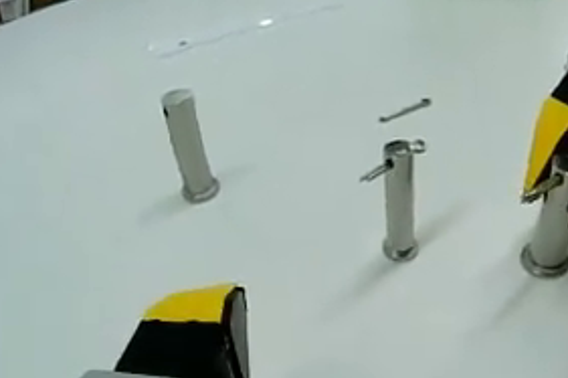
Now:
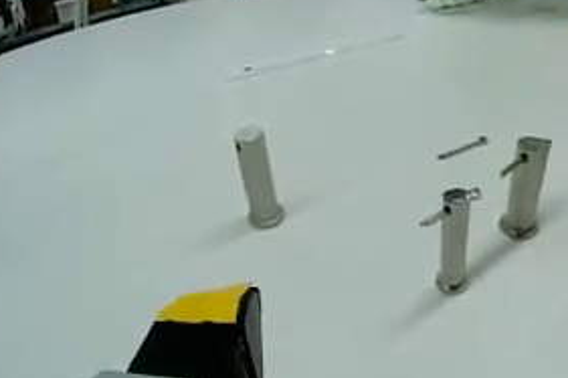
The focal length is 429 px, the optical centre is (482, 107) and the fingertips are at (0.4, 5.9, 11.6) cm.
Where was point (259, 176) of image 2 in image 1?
[190, 145]
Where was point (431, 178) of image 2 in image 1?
[370, 144]
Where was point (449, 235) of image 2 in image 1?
[392, 193]
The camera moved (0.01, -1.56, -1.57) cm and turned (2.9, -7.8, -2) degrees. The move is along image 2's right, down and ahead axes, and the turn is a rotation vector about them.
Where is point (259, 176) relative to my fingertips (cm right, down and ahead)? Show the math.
Same point in image 1: (190, 145)
Lens distortion: too large to triangulate
Estimated depth ≈ 23.4 cm
Right of the camera ≈ -13.6 cm
Down from the camera ≈ 4.2 cm
Offset = (right, down, depth) - fingertips = (-13.6, 4.2, 23.4) - (0.4, 5.9, 11.6) = (-14.0, -1.7, 11.8) cm
Between the fingers? no
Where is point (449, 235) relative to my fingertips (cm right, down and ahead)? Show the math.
Same point in image 1: (392, 193)
Lens distortion: too large to triangulate
Estimated depth ≈ 20.5 cm
Right of the camera ≈ -1.6 cm
Down from the camera ≈ 6.3 cm
Offset = (right, down, depth) - fingertips = (-1.6, 6.3, 20.5) - (0.4, 5.9, 11.6) = (-2.0, 0.4, 8.9) cm
Between the fingers? no
